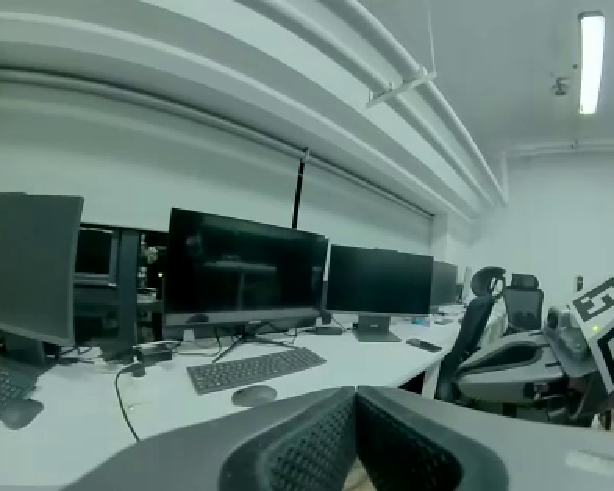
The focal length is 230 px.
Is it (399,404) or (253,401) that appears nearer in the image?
(399,404)

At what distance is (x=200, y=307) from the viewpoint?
0.743m

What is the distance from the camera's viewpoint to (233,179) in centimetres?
125.5

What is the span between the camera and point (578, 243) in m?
1.691

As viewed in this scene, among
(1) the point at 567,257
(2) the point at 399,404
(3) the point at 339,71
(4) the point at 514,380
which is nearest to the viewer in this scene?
(2) the point at 399,404

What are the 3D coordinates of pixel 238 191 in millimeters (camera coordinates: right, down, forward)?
(-369, -288, 1273)

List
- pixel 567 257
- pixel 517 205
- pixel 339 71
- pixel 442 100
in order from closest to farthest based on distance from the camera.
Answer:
pixel 442 100 → pixel 339 71 → pixel 567 257 → pixel 517 205

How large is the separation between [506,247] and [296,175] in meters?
2.855

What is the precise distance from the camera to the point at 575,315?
128mm

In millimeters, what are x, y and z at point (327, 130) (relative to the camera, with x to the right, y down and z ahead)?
(100, -680, 1339)

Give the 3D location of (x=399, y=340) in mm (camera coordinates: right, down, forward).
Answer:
(431, 455, 1008)

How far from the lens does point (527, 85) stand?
4.859 feet

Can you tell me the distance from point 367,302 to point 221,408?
786 mm

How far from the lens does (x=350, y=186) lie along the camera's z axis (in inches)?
68.57

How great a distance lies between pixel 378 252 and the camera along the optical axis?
109.2 centimetres

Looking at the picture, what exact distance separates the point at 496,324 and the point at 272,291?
1984 mm

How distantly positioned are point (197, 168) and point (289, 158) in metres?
0.545

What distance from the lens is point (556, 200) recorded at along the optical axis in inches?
77.08

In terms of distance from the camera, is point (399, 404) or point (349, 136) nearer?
point (399, 404)

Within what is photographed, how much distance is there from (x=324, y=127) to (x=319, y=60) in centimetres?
38.5

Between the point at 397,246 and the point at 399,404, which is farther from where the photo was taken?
the point at 397,246

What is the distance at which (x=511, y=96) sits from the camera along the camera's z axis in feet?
5.575

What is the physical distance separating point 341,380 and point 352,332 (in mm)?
539
